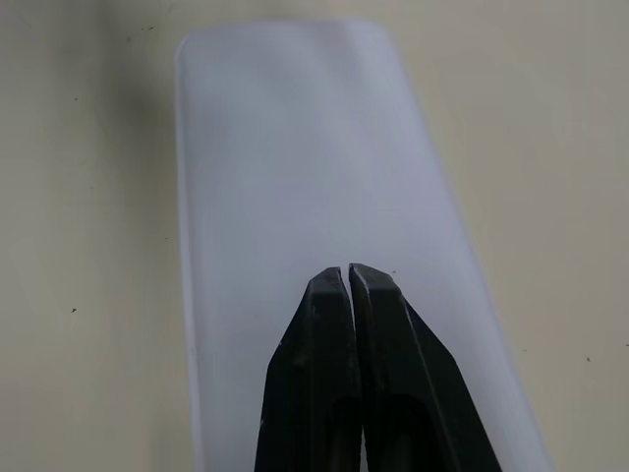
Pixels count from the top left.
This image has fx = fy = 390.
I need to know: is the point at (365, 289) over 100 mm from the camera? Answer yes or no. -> No
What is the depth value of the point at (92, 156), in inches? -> Roughly 5.9 in
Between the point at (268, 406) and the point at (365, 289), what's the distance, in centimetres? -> Roughly 2.9 cm
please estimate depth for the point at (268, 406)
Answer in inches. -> Roughly 2.4 in
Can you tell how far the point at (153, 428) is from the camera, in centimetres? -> Roughly 11.0 cm
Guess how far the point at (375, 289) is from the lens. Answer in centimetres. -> Roughly 7.6 cm
